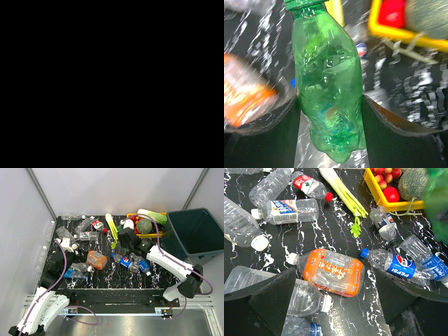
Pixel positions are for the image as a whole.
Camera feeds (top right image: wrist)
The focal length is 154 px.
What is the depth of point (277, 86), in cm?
38.2
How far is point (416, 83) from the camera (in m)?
0.394
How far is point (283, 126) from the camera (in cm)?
7.5
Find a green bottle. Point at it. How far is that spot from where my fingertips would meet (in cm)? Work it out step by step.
Where the fingertips would meet: at (331, 99), depth ≈ 14.9 cm
Green bottle: at (324, 66), depth ≈ 11.4 cm
Forward = object depth - fingertip depth = 11.4 - 14.9 = -3.5 cm
Right of the fingertips ≈ -0.5 cm
Down from the fingertips ≈ -2.9 cm
Total distance = √(forward² + right² + down²) = √((-3.5)² + (-0.5)² + (-2.9)²) = 4.6 cm
